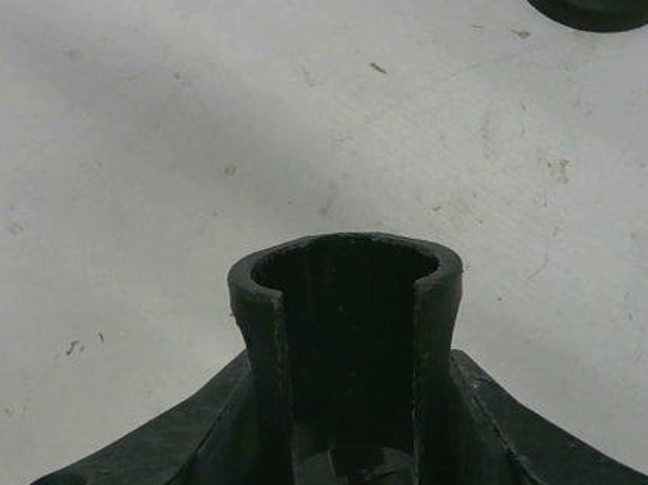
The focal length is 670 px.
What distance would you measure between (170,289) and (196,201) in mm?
54

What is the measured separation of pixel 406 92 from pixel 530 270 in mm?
132

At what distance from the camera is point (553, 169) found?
37.6cm

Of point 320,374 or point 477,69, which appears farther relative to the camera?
point 477,69

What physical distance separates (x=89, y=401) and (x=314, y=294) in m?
0.265

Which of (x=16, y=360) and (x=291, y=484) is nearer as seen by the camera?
(x=291, y=484)

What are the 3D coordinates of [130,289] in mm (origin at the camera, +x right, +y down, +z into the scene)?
(-105, 26, 371)

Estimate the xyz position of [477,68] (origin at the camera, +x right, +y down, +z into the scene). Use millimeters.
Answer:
(94, -106, 407)

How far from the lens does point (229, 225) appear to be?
0.381 meters

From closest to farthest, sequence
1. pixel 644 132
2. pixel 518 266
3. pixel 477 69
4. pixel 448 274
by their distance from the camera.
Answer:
pixel 448 274 → pixel 518 266 → pixel 644 132 → pixel 477 69

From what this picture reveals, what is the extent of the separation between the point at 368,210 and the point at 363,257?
252 millimetres

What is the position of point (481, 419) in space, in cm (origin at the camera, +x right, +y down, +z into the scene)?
(2.4, 2.7, 9.7)

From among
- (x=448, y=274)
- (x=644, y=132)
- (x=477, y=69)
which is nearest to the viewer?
(x=448, y=274)

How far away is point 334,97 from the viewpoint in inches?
16.04

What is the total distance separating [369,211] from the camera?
376 mm

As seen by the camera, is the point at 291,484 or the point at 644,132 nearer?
the point at 291,484

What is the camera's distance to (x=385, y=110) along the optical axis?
40.1 cm

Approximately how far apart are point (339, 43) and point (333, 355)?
13.08 inches

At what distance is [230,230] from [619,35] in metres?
0.267

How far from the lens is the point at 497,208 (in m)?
0.370

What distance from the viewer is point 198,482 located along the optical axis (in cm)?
7.8

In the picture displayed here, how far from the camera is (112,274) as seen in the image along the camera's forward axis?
0.375 metres

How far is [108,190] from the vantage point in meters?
0.397
